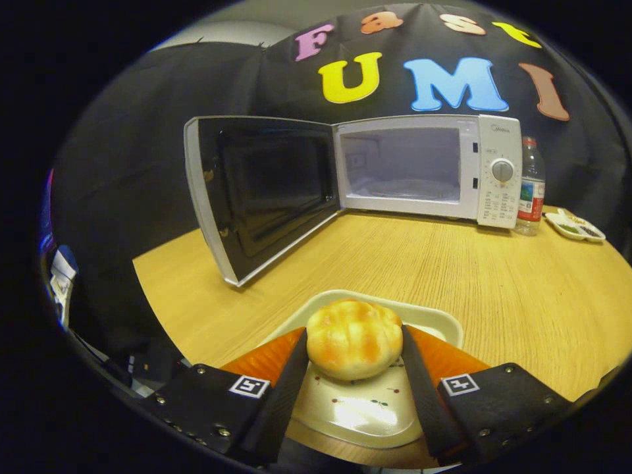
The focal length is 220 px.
dist the white microwave at pixel (430, 168) to the golden bread bun at pixel (353, 337), in millimeters? Leave out the unit. -> 405
What's the range from the camera to the white microwave at pixel (430, 168), in millimeters? Leave out the unit. -> 372
Find the distance between the spot at pixel (438, 96) and the spot at pixel (398, 394). (in millimeters) Leave out the unit. -> 836
What's the z-distance of the spot at pixel (290, 348) from the camera, in millimeters? Leave out the unit. -> 112
how far between the spot at pixel (357, 353) and the spot at pixel (290, 348)
(in millimeters) Leave out the unit. -> 40
Which has the lower depth value, the spot at pixel (335, 213) or the golden bread bun at pixel (353, 337)? -> golden bread bun at pixel (353, 337)
Distance of the spot at pixel (357, 353) from the lens, in millimeters? Leave out the unit. -> 104
